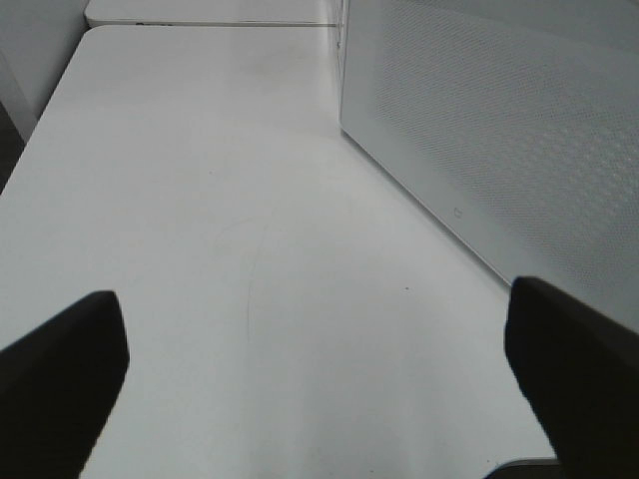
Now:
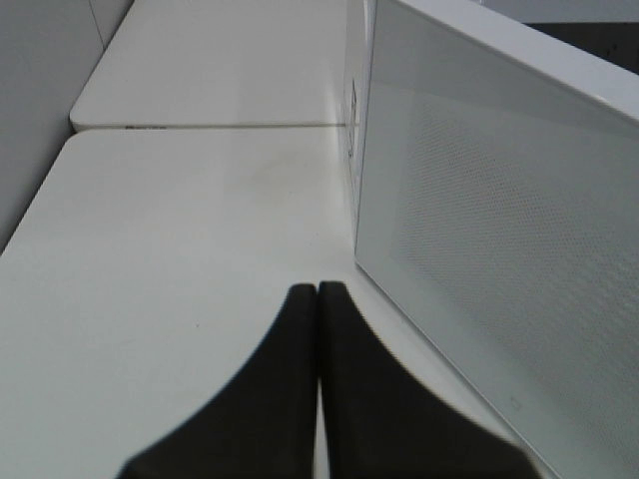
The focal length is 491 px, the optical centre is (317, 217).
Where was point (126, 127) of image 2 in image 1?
[136, 23]
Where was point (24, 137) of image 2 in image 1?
[49, 25]
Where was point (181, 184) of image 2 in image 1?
[189, 70]
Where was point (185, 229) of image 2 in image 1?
[195, 104]
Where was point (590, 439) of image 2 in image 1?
[507, 224]
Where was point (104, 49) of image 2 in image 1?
out of view
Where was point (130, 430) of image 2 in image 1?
[162, 239]
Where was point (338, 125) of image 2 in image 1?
[329, 25]
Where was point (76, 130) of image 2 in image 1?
[91, 25]
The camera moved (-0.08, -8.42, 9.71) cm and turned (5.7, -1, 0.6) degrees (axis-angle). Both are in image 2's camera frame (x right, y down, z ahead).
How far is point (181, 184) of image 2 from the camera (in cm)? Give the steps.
Same point in image 1: (189, 70)
Lens distortion: small
With the camera's turn undone = (189, 70) rotated by (-5.7, 1, -0.6) degrees = (200, 124)
Parallax in y = 124 - 184 = -60 px
Pixels from centre = 124 - 217 = -93 px
Depth = (focal length × move down - pixels from centre × move ahead) / parallax = (491 × (-8.42) - (-93) × 9.71) / (-60) = (-4134.22 - (-903.03)) / (-60) = -3231.19 / (-60) = 53.9 cm
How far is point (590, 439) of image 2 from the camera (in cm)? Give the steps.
Same point in image 1: (507, 224)
Lens distortion: small
With the camera's turn undone = (507, 224) rotated by (-5.7, 1, -0.6) degrees = (518, 271)
Parallax in y = 271 - 439 = -168 px
Pixels from centre = 271 - 217 = 54 px
Depth = (focal length × move down - pixels from centre × move ahead) / parallax = (491 × (-8.42) - 54 × 9.71) / (-168) = (-4134.22 - 524.34) / (-168) = -4658.56 / (-168) = 27.7 cm
